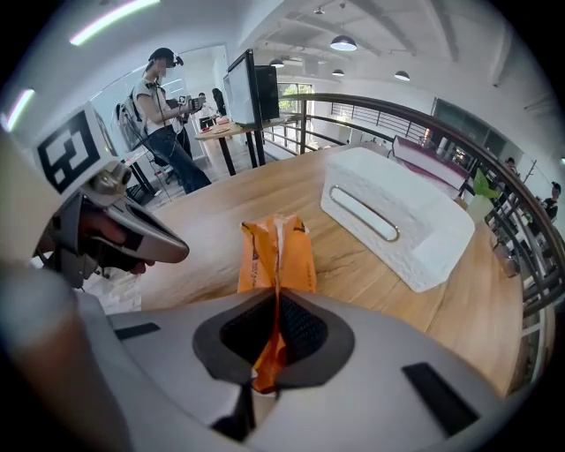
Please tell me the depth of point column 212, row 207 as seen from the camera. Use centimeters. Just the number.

29.3

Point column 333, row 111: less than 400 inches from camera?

yes

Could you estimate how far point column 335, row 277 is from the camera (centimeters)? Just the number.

17.7

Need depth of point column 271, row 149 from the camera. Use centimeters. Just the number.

219.4

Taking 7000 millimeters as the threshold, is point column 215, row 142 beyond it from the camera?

no

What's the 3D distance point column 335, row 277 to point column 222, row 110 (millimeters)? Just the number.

4260

